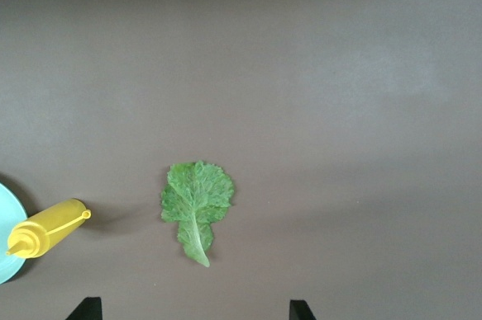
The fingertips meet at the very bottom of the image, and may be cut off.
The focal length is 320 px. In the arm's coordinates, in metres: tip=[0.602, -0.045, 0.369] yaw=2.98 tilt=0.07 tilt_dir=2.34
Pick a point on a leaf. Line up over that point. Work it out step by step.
Leaf: at (196, 195)
Spot straight below the gripper: (198, 194)
Gap right in the picture ~ -0.005 m
Gap up in the picture ~ -0.003 m
Picture right, in the arm's axes = (cos(yaw), sin(yaw)) = (cos(2.98), sin(2.98)) = (-0.987, 0.161)
Picture up, in the arm's axes = (-sin(yaw), cos(yaw)) = (-0.161, -0.987)
Move = gap right * picture right + gap up * picture up = -0.005 * (-0.987, 0.161) + (-0.003) * (-0.161, -0.987) = (0.005, 0.002) m
Goal = tip + move = (0.602, -0.045) + (0.005, 0.002) = (0.607, -0.043) m
Distance to move = sqrt(0.005**2 + 0.002**2) = 0.005 m
Lined up before the move (within 0.02 m)? 0.005 < 0.02, so yes
